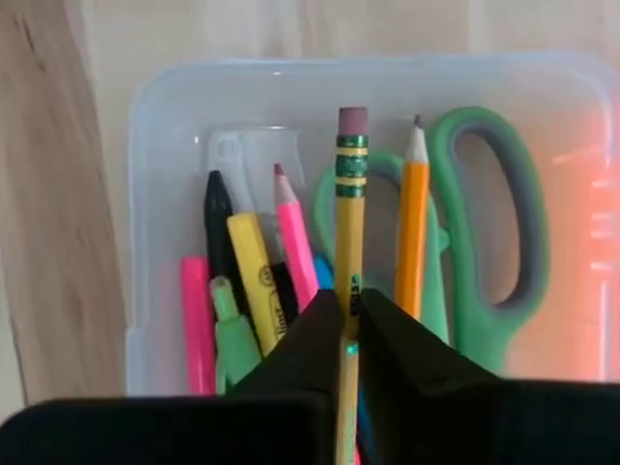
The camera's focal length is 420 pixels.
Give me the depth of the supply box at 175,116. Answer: About 0.147 meters.
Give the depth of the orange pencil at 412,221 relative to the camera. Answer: About 0.118 meters.
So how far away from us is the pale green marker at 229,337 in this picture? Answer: About 0.127 meters.
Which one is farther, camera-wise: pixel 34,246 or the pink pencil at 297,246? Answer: Pixel 34,246.
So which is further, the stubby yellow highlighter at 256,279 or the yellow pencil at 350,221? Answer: The stubby yellow highlighter.
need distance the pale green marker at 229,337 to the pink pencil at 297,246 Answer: About 0.035 meters.
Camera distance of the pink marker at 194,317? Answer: About 0.134 meters.
